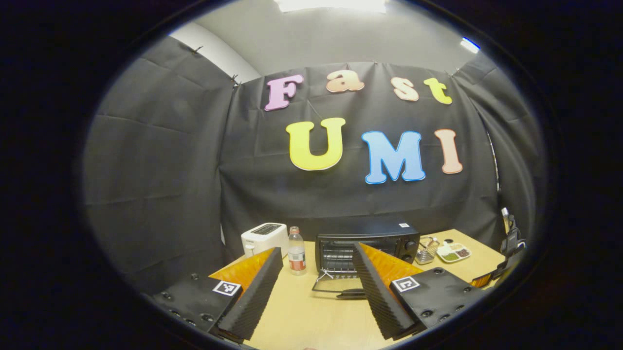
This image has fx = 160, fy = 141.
Q1. Find the distance between the spot at (313, 211) and the camera. (Unit: meters) Use a full sentence.
A1. The range from the camera to the spot at (313, 211) is 0.850 m.

Q2. Find the distance between the spot at (348, 264) and the camera. (Unit: meters) Use a full sentence.
A2. The range from the camera to the spot at (348, 264) is 0.504 m.

Q3. Find the distance between the spot at (288, 217) and the camera. (Unit: meters) Use a full sentence.
A3. The range from the camera to the spot at (288, 217) is 0.874 m.

Q4. Find the distance between the spot at (305, 90) and the camera. (Unit: meters) Use a full sentence.
A4. The range from the camera to the spot at (305, 90) is 0.951 m.

Q5. Find the distance between the spot at (350, 114) and the camera. (Unit: meters) Use a full sentence.
A5. The range from the camera to the spot at (350, 114) is 0.851 m.

Q6. Find the distance between the spot at (357, 74) and the camera. (Unit: meters) Use a full sentence.
A6. The range from the camera to the spot at (357, 74) is 0.852 m.

